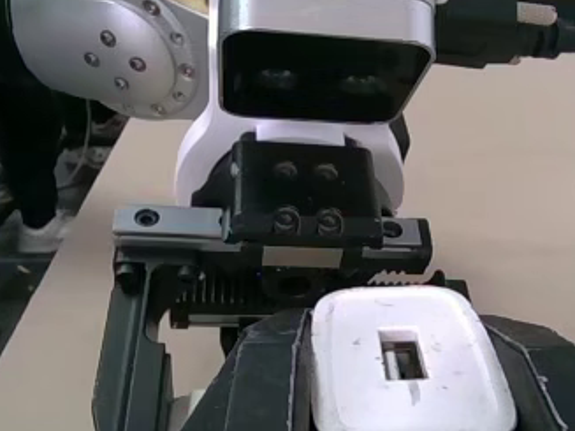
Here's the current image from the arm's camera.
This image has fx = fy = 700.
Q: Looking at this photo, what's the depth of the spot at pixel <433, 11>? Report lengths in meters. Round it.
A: Roughly 0.13 m.
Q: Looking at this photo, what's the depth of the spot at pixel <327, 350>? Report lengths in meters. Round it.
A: Roughly 0.08 m.
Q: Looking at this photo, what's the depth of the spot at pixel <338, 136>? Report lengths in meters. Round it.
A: Roughly 0.17 m.
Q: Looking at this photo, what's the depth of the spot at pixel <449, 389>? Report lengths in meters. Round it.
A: Roughly 0.07 m.
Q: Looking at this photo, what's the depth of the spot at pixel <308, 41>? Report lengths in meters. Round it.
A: Roughly 0.13 m.
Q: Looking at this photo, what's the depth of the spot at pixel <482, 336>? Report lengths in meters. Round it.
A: Roughly 0.08 m.
